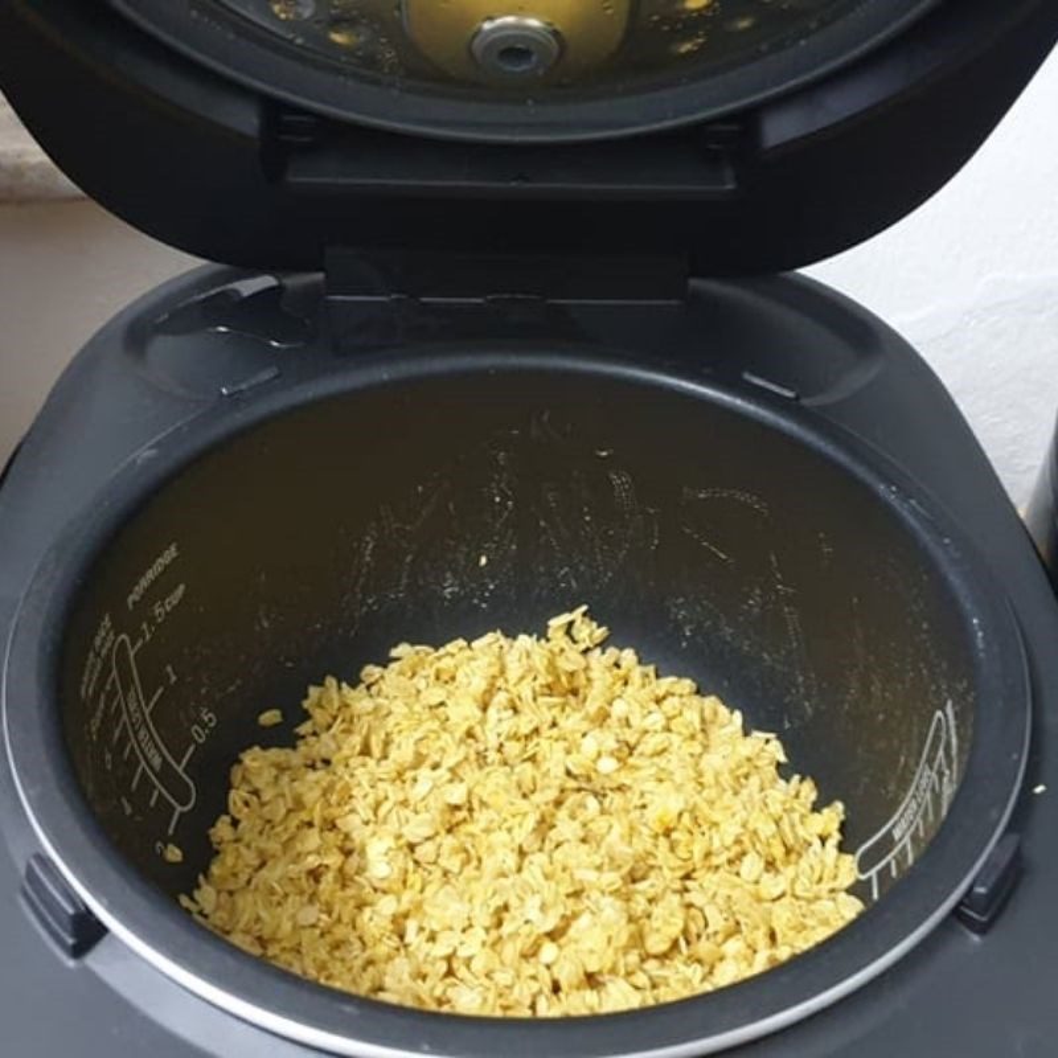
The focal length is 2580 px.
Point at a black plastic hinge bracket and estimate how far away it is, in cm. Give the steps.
Location: (484, 294)
Opposite edges: (325, 302), (688, 283)
Size in the image = sqrt((688 - 325)^2 + (302 - 283)^2) = 363 px
Real size ≈ 10.0 cm
Depth = focal length * real size / size in the image = 2580 * 10.0 / 363 = 71.1 cm
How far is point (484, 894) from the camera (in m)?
0.675
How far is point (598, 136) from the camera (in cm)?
66.2
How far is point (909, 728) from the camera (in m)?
0.673
